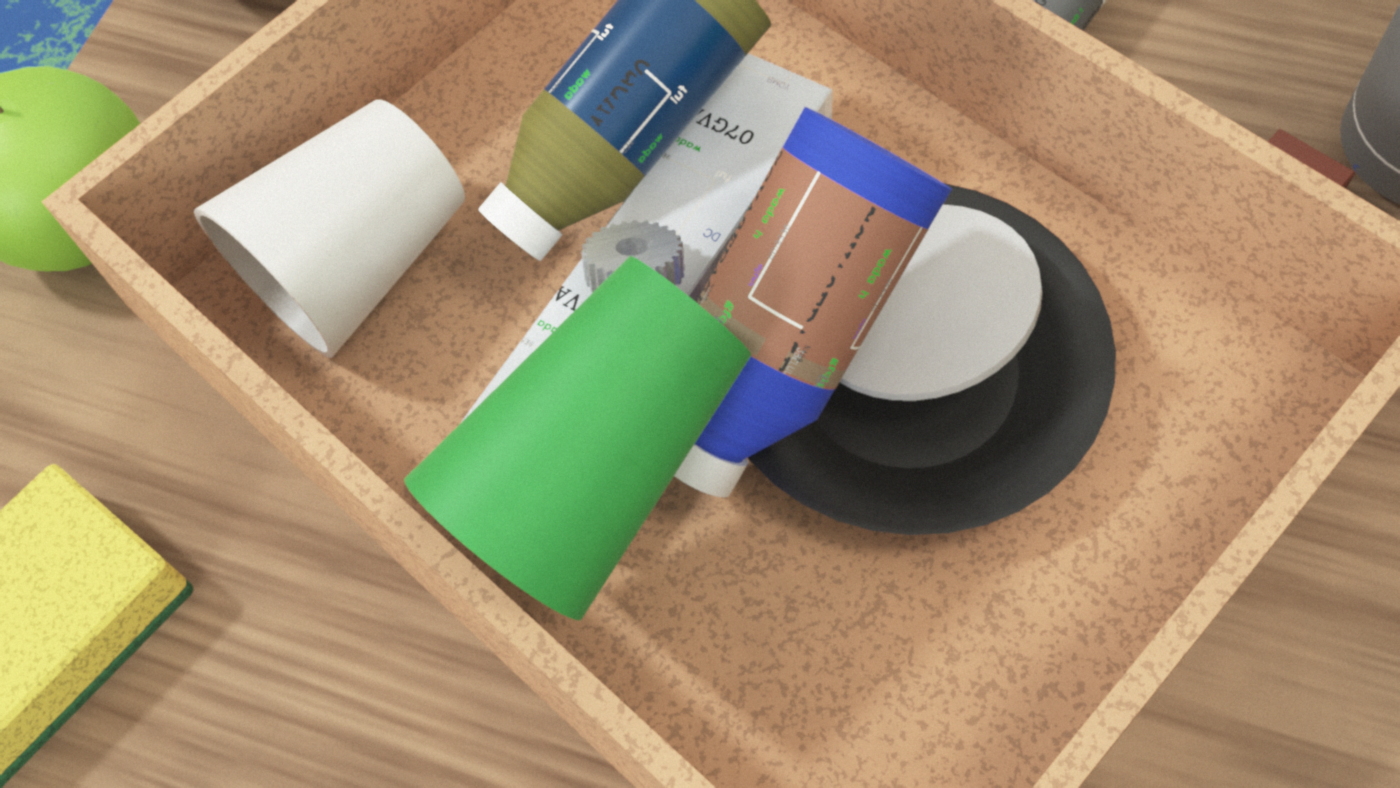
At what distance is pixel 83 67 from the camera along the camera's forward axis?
656 millimetres

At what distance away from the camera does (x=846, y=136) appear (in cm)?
46.1

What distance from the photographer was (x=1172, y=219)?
55.7cm

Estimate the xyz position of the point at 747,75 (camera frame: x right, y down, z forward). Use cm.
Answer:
(1.9, -12.5, 57.3)

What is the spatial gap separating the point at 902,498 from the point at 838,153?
129 millimetres

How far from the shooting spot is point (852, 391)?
1.799 feet

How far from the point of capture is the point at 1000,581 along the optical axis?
51.5cm

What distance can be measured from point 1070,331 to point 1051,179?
8.0 cm

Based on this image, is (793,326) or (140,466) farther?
(140,466)

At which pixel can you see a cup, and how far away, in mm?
(583, 438), 428 mm

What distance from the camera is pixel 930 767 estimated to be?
487mm

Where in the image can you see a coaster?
(951, 311)

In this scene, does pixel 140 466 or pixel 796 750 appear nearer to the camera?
pixel 796 750

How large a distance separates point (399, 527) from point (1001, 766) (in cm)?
21.3

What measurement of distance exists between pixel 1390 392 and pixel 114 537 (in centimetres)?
43.2

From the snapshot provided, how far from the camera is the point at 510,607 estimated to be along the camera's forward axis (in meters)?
0.447

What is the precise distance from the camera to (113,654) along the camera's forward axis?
517mm

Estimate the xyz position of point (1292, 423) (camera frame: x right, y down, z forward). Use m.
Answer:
(0.217, 0.011, 0.535)

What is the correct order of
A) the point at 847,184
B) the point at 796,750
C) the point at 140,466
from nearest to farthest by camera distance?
the point at 847,184, the point at 796,750, the point at 140,466
